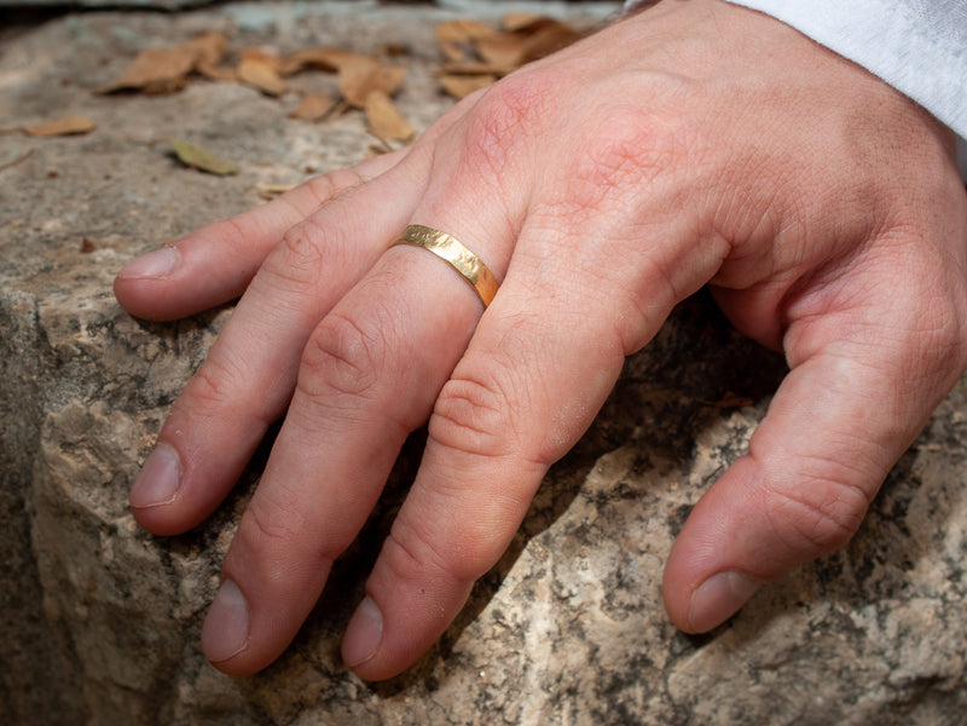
Say the depth of the spot at (604,358). (Unit: cm) Round it. Answer in JSON.
Answer:
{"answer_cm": 23}
The gold ring @ (453,258): more than 10 cm from the lens or not? Answer in JSON.
Answer:
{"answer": true}
Calculate the distance from the gold ring @ (453,258) to the brown leaf @ (156,70). (Unit: cm) Round it. Answer in JSON.
Answer:
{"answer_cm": 17}
What is the distance between the camera and the spot at (864,76)? (Unit: cm) Round it. Answer in JSON.
Answer:
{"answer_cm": 24}
